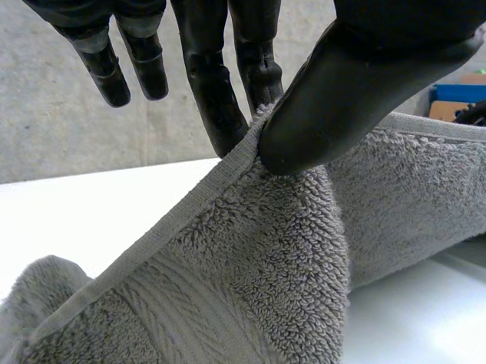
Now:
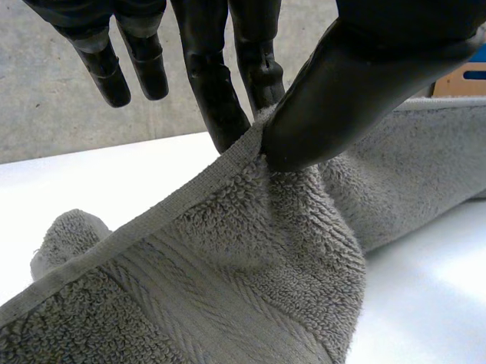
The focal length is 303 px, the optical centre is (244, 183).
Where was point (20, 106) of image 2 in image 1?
[8, 127]
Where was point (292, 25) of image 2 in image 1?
[291, 59]
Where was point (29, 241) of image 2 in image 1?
out of view
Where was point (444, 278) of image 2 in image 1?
[451, 351]
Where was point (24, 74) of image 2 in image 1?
[16, 96]
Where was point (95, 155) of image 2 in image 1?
[83, 181]
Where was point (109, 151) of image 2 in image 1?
[98, 177]
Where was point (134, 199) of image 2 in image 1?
[118, 235]
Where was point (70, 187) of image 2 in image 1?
[51, 217]
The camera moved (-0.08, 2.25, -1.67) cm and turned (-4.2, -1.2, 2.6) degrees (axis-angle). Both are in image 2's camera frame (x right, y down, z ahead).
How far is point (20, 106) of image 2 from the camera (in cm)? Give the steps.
In image 1: (8, 127)
Lens distortion: small
With the camera's turn undone = (8, 127) rotated by (4.2, 1.2, -2.6) degrees = (12, 115)
Shift in y = 115 − 106 = 9 px, too small to triangulate
Estimated depth ≈ 55.0 cm
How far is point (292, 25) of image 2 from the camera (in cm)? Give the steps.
In image 1: (291, 59)
Lens distortion: small
With the camera's turn undone = (291, 59) rotated by (4.2, 1.2, -2.6) degrees = (293, 29)
Shift in y = 29 − 25 = 4 px, too small to triangulate
Estimated depth ≈ 81.9 cm
